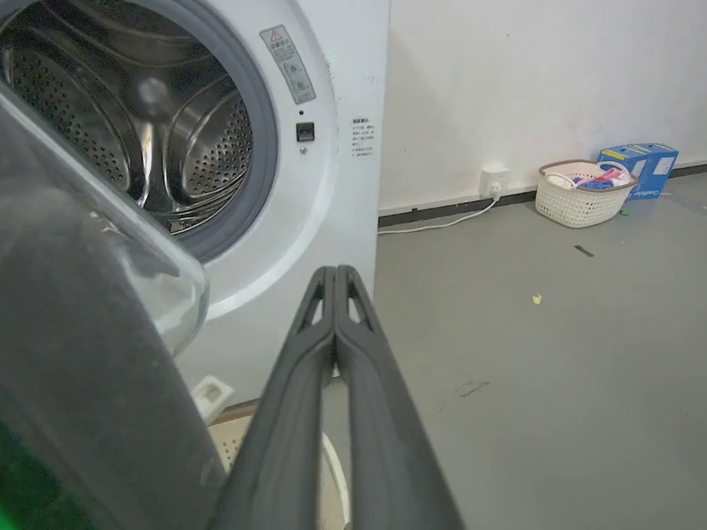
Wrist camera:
**How distant is the surface at (606, 95) from the surface at (216, 335)?**
About 1478 mm, straight-line.

**Find the distance between the surface at (442, 159) and the camera.**
1145 mm or so.

**Work out how far the surface at (199, 135) is from the camera's viewpoint.**
The surface at (199, 135) sits about 724 mm away.

**The surface at (606, 95) is how far from the camera?**
1236 mm or so.

**Which is further off, the surface at (543, 208) or the surface at (379, 56)?**
Farther: the surface at (543, 208)

**What distance is there between the surface at (657, 126) and the surface at (379, 56)?**
roughly 1618 mm

**is the camera less than 1000 mm away from the surface at (657, 126)**
No.

**So how far away from us is the surface at (216, 335) in this picture?**
526 mm from the camera.

